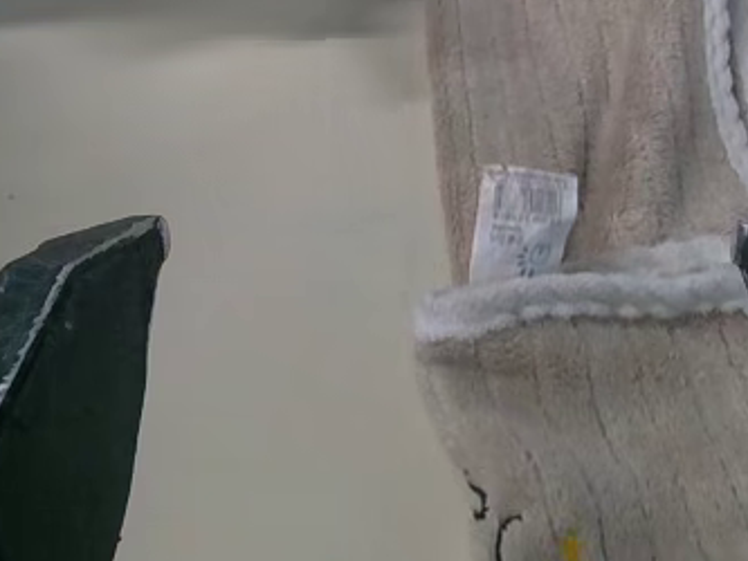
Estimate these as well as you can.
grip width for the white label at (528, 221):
2.7 centimeters
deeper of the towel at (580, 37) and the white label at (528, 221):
the towel
